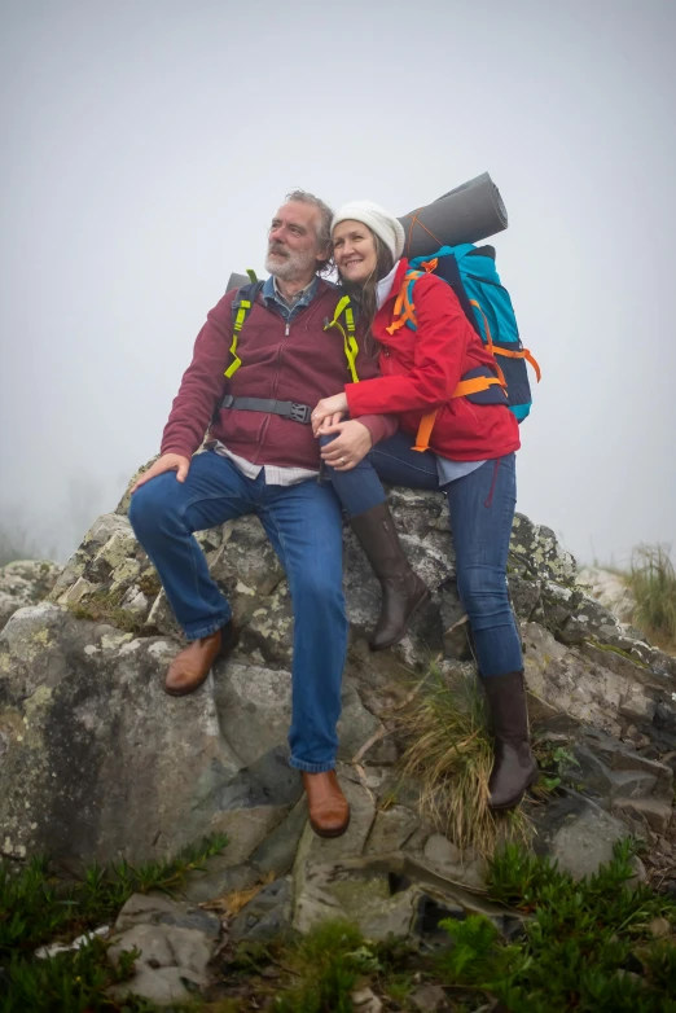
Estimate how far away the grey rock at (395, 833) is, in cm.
401.2
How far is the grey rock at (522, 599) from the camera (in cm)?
535.0
